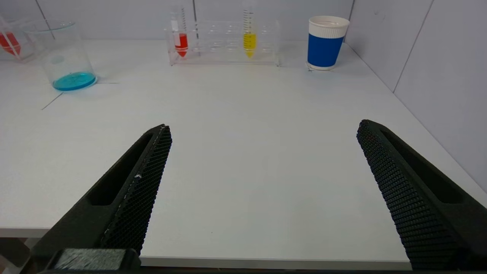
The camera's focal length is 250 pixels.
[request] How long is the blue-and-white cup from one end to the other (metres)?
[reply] ~0.109 m
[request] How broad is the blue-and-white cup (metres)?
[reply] ~0.064 m
